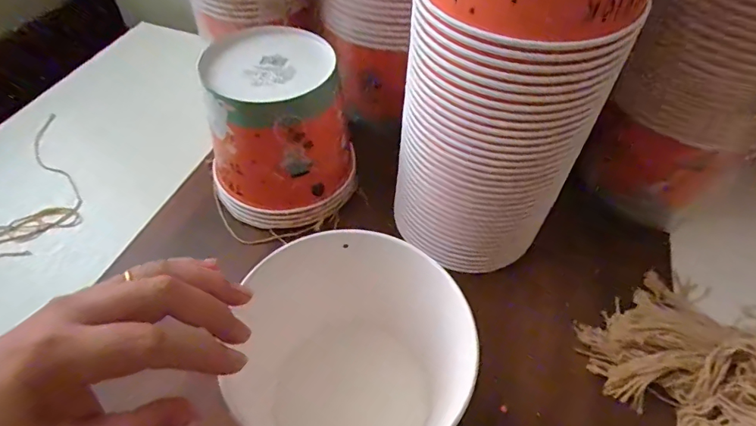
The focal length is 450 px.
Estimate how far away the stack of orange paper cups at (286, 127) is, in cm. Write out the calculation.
Endpoints: (263, 25), (292, 228)
Physical size ≈ 21.6 cm
Size in pixels = √((292 − 263)² + (228 − 25)²) = 205 px
Distance = focal length × physical size ÷ size in pixels = 450 × 21.6 ÷ 205 = 47.4 cm
